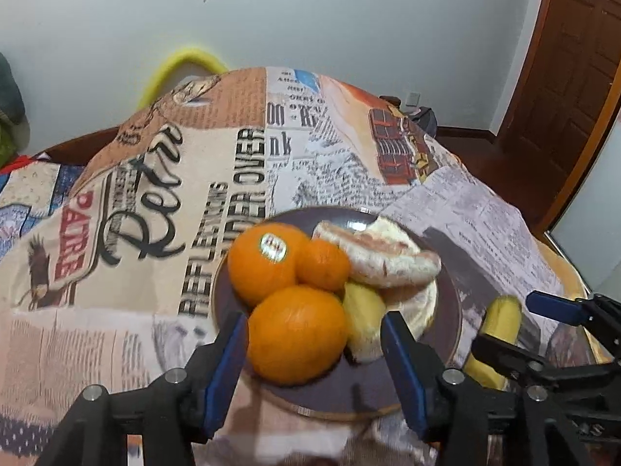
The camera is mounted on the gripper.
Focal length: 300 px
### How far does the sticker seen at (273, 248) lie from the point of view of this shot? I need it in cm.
18.8 centimetres

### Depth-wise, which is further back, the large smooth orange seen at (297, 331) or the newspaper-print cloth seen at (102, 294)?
the newspaper-print cloth

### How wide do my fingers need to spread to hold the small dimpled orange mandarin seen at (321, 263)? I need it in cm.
3.2 centimetres

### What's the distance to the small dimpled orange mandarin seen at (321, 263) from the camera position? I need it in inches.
6.7 inches

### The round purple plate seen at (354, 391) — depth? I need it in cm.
17.8 centimetres

